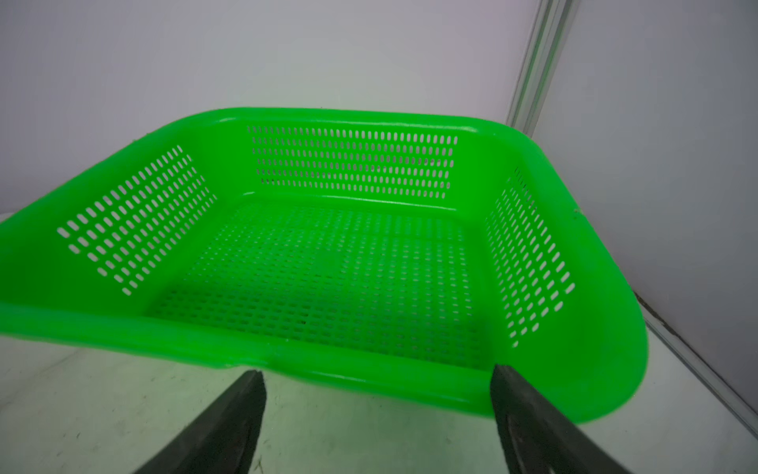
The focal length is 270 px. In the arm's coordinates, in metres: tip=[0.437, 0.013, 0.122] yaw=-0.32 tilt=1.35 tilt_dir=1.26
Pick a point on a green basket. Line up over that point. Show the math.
Green basket: at (353, 160)
Where the gripper would land: (372, 396)
Offset right in the image ≈ -0.022 m
Offset up in the image ≈ 0.221 m
Image right, in the arm's axes = (cos(yaw), sin(yaw)) = (cos(-0.32), sin(-0.32)) = (0.949, -0.315)
Image up, in the arm's axes = (-sin(yaw), cos(yaw)) = (0.315, 0.949)
Move = offset right · image right + offset up · image up = -0.022 · (0.949, -0.315) + 0.221 · (0.315, 0.949) = (0.049, 0.217) m
Target = tip + move = (0.437, 0.013) + (0.049, 0.217) = (0.486, 0.230) m
Length of the move = √(0.049² + 0.217²) = 0.222 m
Lined up before the move (within 0.02 m)? 0.222 ≥ 0.02, so no
